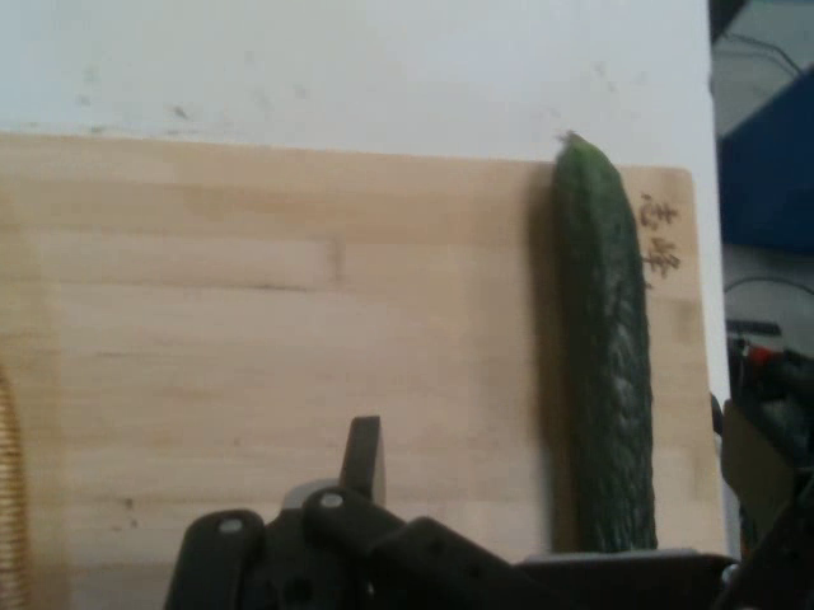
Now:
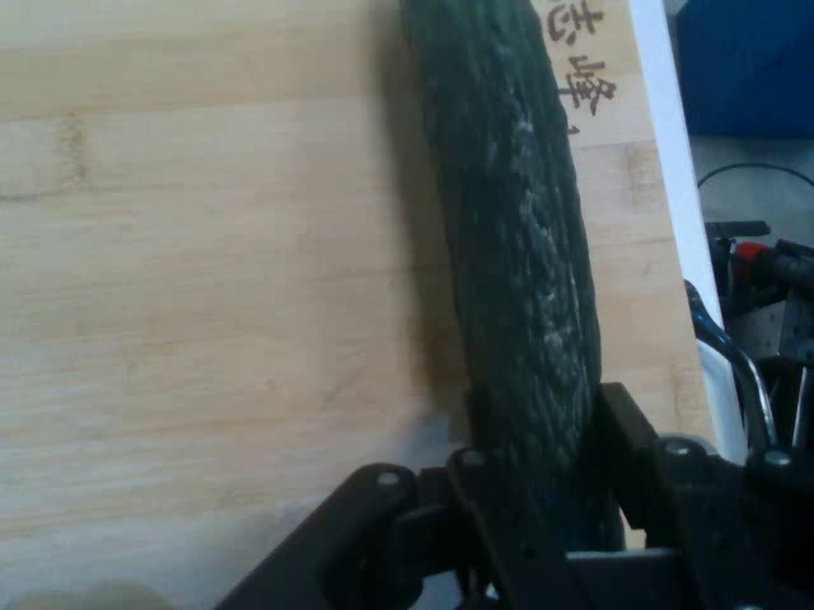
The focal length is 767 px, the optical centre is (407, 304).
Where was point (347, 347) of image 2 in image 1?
[490, 410]
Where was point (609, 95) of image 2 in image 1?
[675, 266]
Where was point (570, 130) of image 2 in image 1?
[647, 286]
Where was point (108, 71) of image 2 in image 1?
[360, 214]
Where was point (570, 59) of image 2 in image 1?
[652, 239]
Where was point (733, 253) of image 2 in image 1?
[745, 355]
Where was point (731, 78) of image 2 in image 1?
[764, 199]
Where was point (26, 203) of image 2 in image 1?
[304, 293]
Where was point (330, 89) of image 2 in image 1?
[495, 241]
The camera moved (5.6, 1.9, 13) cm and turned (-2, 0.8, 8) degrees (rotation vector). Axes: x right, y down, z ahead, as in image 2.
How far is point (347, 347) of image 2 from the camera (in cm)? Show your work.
In image 1: (490, 410)
Lens distortion: small
Corrected for the turn = (490, 410) rotated by (2, -0.8, -8) degrees = (491, 371)
Disparity in x = 491 - 347 = 144 px
Pixels from centre = 491 - 407 = 84 px
Depth = (focal length × move right - pixels from centre × move ahead) / disparity = (767 × 5.6 - 84 × 13) / 144 = (4295.2 - 1092) / 144 = 3203.2 / 144 = 22.2 cm
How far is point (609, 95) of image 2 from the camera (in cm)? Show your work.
In image 1: (675, 266)
Lens distortion: small
Corrected for the turn = (675, 266) rotated by (2, -0.8, -8) degrees = (654, 203)
Disparity in y = 203 - 95 = 108 px
Pixels from centre = 203 - 304 = -101 px
Depth = (focal length × move down - pixels from centre × move ahead) / disparity = (767 × 1.9 - (-101) × 13) / 108 = (1457.3 - (-1313)) / 108 = 2770.3 / 108 = 25.7 cm
